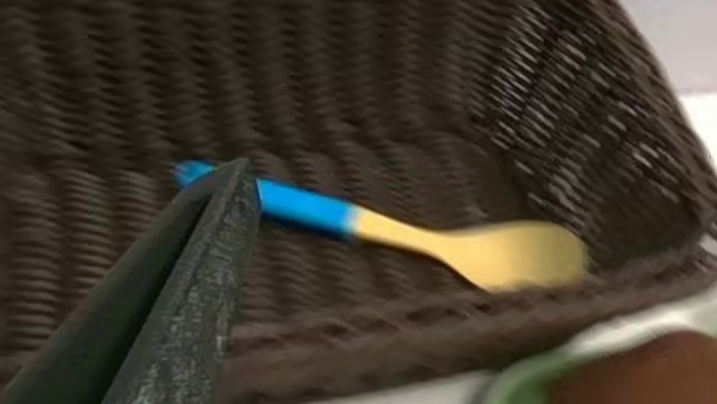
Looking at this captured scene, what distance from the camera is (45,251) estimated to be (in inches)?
14.77

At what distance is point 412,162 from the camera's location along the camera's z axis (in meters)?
0.420

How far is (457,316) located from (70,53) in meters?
0.211

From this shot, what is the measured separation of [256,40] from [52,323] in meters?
0.143

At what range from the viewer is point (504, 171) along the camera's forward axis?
1.365ft

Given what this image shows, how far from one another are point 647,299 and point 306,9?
0.199 m

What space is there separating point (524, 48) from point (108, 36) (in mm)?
185

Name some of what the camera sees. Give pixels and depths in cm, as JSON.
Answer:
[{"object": "whole blue-handled spoon", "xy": [399, 228], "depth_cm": 38.0}]

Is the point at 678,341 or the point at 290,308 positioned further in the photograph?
the point at 290,308

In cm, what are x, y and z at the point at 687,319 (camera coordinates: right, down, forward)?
(15.1, 5.4, 36.4)

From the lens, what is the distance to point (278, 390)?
306 mm

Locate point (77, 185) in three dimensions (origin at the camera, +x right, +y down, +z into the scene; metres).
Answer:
(-0.124, -0.007, 0.399)

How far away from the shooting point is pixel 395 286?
36.7 cm

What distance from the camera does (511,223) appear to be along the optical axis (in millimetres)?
393

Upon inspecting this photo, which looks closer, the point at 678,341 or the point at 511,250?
the point at 678,341

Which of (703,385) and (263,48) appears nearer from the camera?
(703,385)

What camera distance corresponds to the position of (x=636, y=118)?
32.6cm

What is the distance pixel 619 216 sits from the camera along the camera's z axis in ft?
1.096
